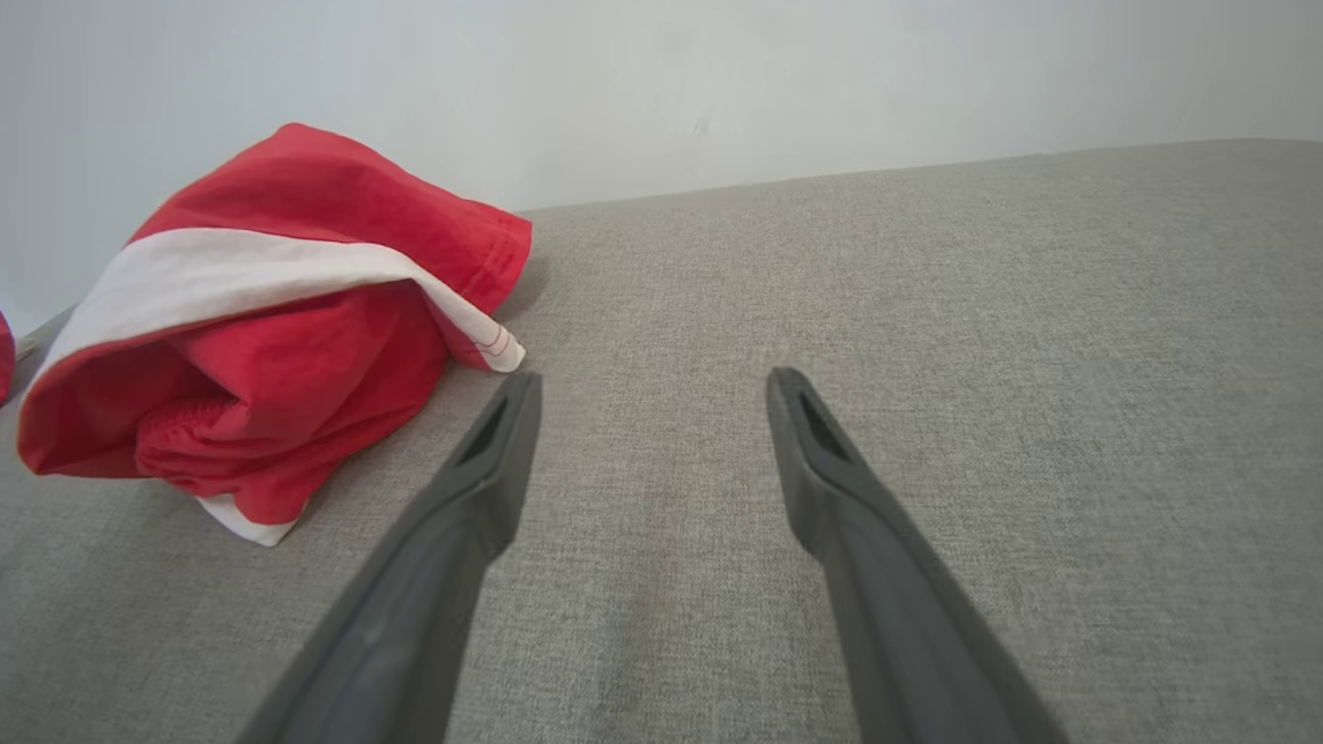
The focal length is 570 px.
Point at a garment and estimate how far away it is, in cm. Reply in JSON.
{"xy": [275, 318], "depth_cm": 18.7}
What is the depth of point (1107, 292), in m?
0.226
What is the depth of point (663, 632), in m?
0.158
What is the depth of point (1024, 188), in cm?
31.2
